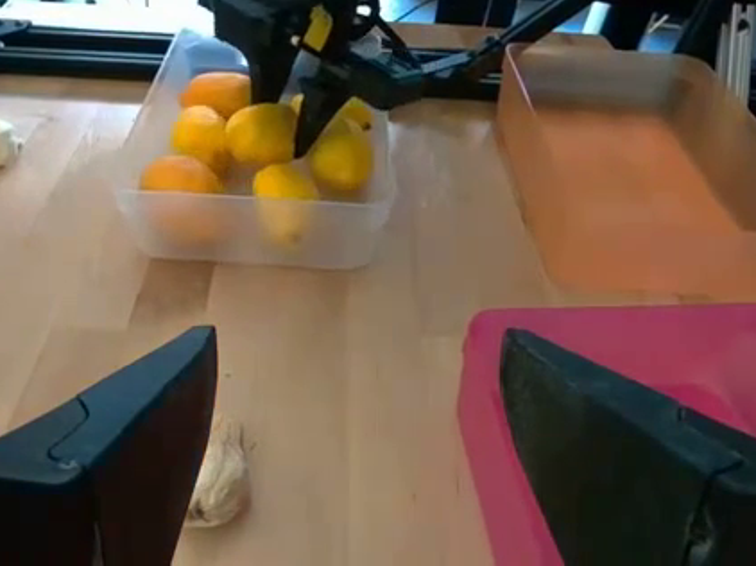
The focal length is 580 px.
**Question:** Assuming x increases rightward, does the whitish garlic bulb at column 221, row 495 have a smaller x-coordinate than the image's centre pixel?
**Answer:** yes

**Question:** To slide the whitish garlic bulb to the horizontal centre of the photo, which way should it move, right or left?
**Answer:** right

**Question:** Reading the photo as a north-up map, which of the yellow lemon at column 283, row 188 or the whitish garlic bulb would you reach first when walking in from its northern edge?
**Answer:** the yellow lemon

